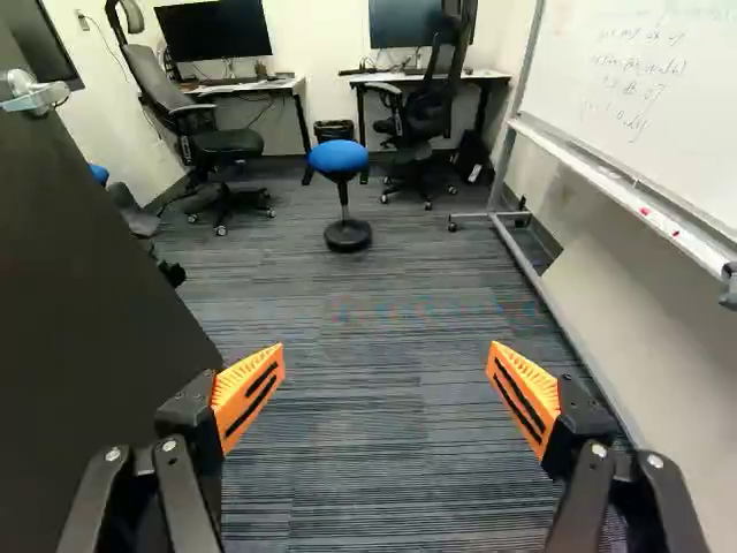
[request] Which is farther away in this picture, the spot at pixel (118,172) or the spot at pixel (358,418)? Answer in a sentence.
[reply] I think the spot at pixel (118,172).
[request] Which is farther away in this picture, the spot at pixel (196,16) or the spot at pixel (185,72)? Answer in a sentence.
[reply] I think the spot at pixel (185,72).
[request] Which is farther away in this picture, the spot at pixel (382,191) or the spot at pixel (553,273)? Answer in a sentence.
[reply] I think the spot at pixel (382,191).
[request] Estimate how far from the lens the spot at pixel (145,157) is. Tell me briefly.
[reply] Maybe 7ft.
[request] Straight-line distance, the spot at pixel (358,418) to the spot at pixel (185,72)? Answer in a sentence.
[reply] That's roughly 11ft.
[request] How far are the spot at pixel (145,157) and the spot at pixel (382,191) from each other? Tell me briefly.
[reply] Approximately 6ft.
